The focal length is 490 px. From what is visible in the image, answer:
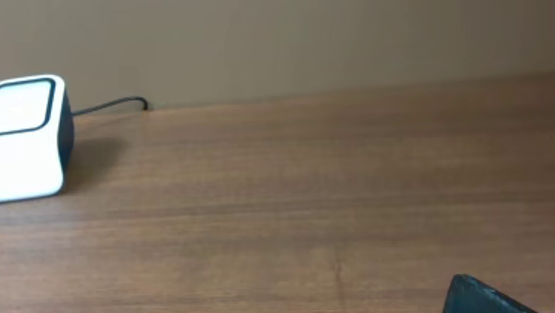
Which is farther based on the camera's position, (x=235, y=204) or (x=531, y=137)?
(x=531, y=137)

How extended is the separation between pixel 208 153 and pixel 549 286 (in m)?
0.318

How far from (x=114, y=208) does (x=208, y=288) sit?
0.142 m

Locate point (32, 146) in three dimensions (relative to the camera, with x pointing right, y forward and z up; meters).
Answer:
(-0.235, 0.438, 0.009)

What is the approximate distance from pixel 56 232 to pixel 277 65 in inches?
13.36

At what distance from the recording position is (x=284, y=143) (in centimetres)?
53.9

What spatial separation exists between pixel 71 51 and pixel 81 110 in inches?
3.27

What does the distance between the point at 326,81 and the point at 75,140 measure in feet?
1.075

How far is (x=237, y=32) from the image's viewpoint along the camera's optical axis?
1.943 feet

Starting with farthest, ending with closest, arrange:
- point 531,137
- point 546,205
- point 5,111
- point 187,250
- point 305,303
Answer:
point 531,137 → point 5,111 → point 546,205 → point 187,250 → point 305,303

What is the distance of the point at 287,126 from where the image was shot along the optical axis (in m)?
0.574

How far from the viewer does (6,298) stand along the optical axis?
0.349 metres

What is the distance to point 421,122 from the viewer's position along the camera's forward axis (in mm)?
567

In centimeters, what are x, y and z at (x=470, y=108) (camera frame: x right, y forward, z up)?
(21.9, 59.1, 5.7)

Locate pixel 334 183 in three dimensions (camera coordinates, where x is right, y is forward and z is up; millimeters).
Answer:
(51, 469, -24)

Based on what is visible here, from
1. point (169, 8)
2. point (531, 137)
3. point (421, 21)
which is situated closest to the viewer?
point (531, 137)

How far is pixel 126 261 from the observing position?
0.382 m

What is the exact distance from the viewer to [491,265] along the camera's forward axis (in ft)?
1.226

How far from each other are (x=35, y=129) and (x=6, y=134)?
0.028 meters

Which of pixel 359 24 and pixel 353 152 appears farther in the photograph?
pixel 359 24

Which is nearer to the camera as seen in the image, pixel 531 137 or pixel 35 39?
pixel 531 137

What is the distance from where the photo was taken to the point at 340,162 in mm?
500

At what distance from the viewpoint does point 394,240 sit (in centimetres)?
39.9
